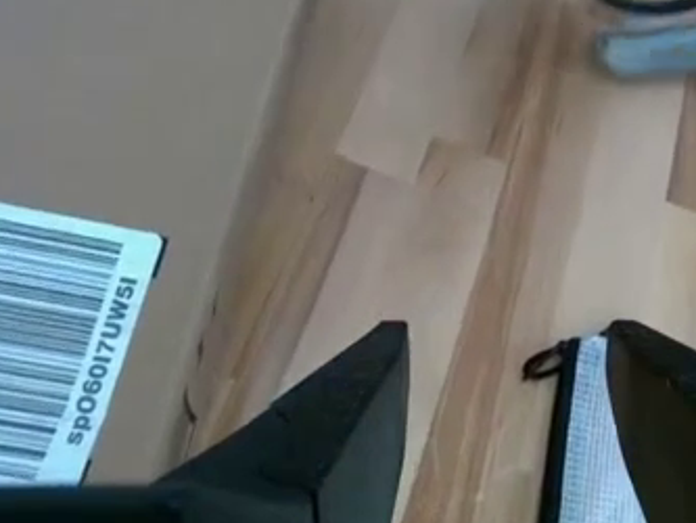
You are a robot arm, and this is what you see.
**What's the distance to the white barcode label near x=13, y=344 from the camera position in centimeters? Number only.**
20.2

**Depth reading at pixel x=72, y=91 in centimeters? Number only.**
23.2

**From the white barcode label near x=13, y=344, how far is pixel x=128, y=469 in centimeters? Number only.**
4.8

